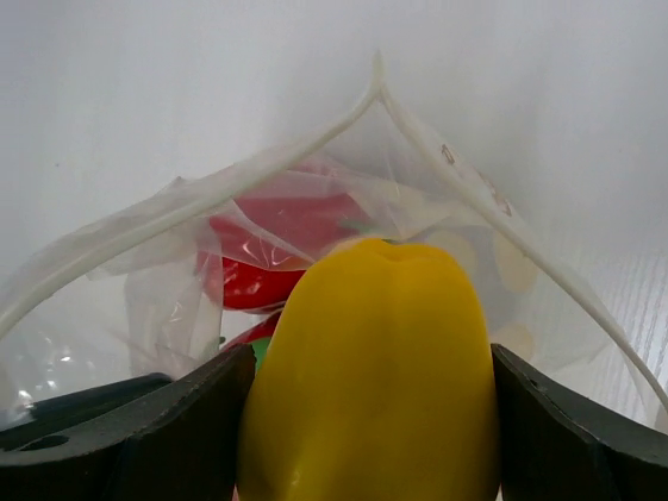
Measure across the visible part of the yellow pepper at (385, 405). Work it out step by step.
Actual size ≈ 6.3 cm
Opposite edges: (245, 405), (495, 405)
Apparent size = 495 − 245 = 250 px
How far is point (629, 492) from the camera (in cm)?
6.5
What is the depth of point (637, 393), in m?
0.237
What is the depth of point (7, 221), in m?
0.374
